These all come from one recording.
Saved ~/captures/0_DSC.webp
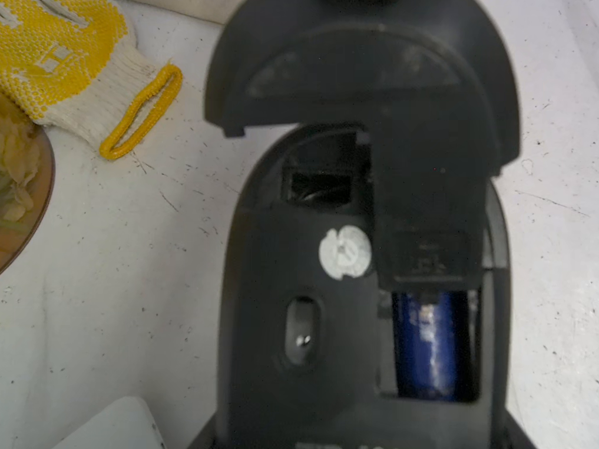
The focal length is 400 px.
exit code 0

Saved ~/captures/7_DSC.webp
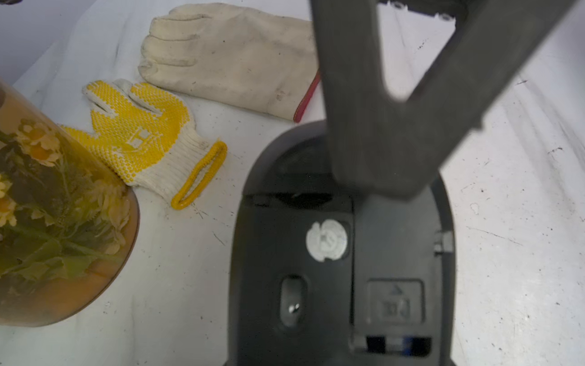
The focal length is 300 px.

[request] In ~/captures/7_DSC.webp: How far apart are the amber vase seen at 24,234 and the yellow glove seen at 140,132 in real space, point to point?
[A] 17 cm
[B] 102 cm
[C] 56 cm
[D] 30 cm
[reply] [A]
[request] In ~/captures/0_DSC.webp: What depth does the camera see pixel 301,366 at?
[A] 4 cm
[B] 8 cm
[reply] [B]
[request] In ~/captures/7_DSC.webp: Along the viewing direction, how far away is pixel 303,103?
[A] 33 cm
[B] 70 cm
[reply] [A]
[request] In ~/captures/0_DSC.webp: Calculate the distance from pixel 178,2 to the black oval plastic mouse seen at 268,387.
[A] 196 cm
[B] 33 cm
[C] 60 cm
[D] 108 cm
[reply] [B]
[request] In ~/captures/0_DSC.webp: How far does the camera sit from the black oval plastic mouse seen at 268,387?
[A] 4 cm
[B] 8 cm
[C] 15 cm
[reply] [B]
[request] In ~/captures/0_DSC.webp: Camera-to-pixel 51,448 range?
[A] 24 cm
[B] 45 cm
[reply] [A]
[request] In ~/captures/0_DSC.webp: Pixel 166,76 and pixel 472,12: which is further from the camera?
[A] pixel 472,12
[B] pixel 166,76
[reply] [B]
